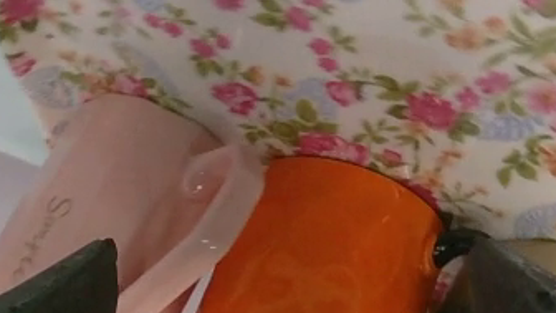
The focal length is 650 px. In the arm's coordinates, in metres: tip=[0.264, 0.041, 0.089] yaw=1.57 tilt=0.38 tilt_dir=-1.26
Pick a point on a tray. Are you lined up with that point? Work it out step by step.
Tray: pixel (548, 106)
Where the gripper would land: (385, 32)
Offset right in the picture ≈ 0.050 m
Offset up in the picture ≈ -0.014 m
Picture right, in the arm's axes = (cos(yaw), sin(yaw)) = (cos(1.57), sin(1.57)) = (0.001, 1.000)
Picture up, in the arm's axes = (-sin(yaw), cos(yaw)) = (-1.000, 0.001)
Move = offset right · picture right + offset up · picture up = 0.050 · (0.001, 1.000) + (-0.014) · (-1.000, 0.001) = (0.014, 0.050) m
Target = tip + move = (0.264, 0.041) + (0.014, 0.050) = (0.278, 0.091) m
Distance to move = √(0.014² + 0.050²) = 0.052 m
Lined up (within 0.02 m)? 0.052 ≥ 0.02, so no
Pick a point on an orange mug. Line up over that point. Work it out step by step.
Orange mug: pixel (316, 305)
Where the gripper would land: (385, 32)
Offset right in the picture ≈ 0.000 m
Offset up in the picture ≈ -0.078 m
Picture right, in the arm's axes = (cos(yaw), sin(yaw)) = (cos(1.57), sin(1.57)) = (0.001, 1.000)
Picture up, in the arm's axes = (-sin(yaw), cos(yaw)) = (-1.000, 0.001)
Move = offset right · picture right + offset up · picture up = 0.000 · (0.001, 1.000) + (-0.078) · (-1.000, 0.001) = (0.078, 0.000) m
Target = tip + move = (0.264, 0.041) + (0.078, 0.000) = (0.342, 0.041) m
Distance to move = √(0.078² + 0.000²) = 0.078 m
Lined up before moving (within 0.02 m)? 0.078 ≥ 0.02, so no
